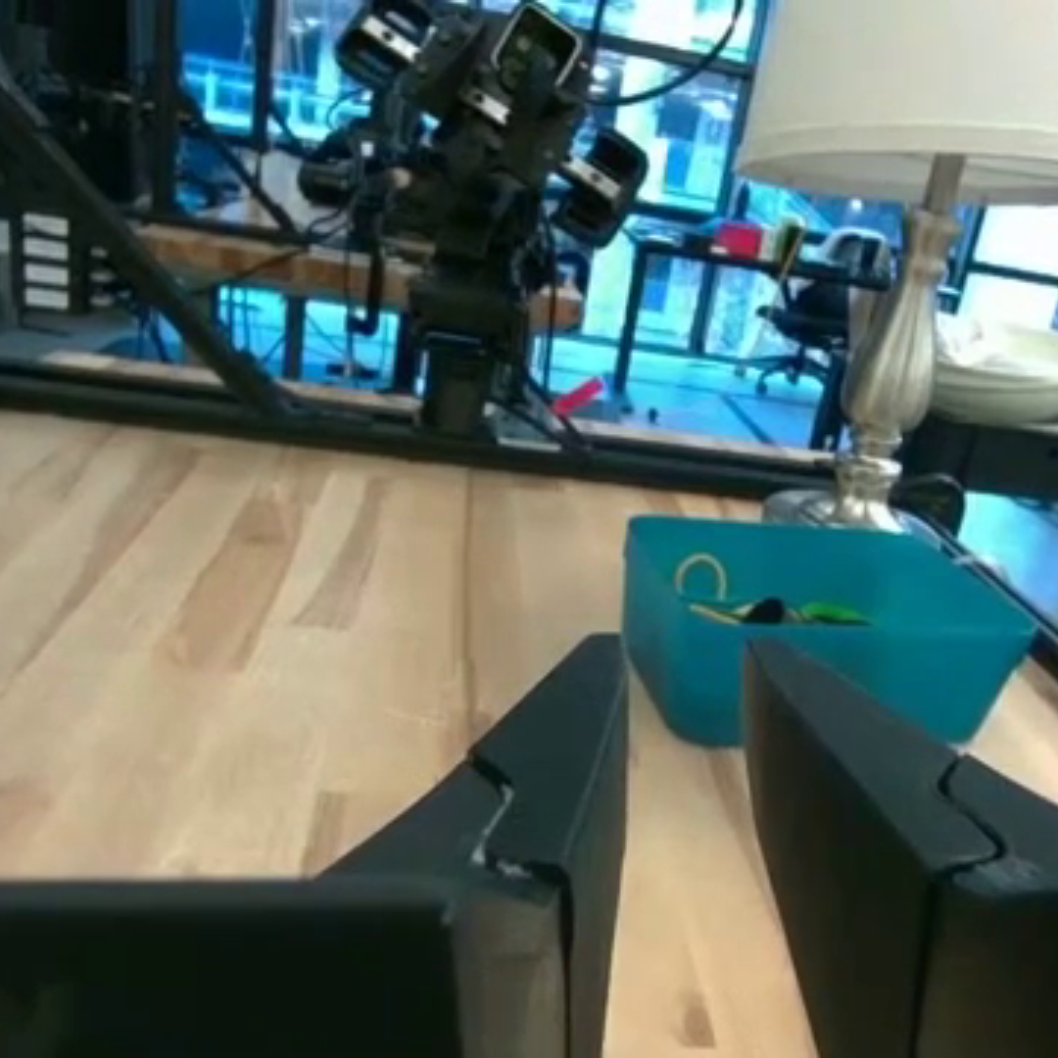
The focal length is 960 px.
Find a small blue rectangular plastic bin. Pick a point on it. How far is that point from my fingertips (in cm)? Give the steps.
Where the fingertips would meet: pixel (706, 687), depth ≈ 10.9 cm
Small blue rectangular plastic bin: pixel (936, 648), depth ≈ 44.0 cm
Ahead = object depth - fingertip depth = 44.0 - 10.9 = 33.1 cm
Right of the fingertips ≈ 13.8 cm
Down from the fingertips ≈ 3.8 cm
Straight-line distance = √(ahead² + right² + down²) = √(33.1² + 13.8² + 3.8²) = 36.1 cm
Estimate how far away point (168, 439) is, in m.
0.692
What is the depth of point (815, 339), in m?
4.735
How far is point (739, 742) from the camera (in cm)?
43.8
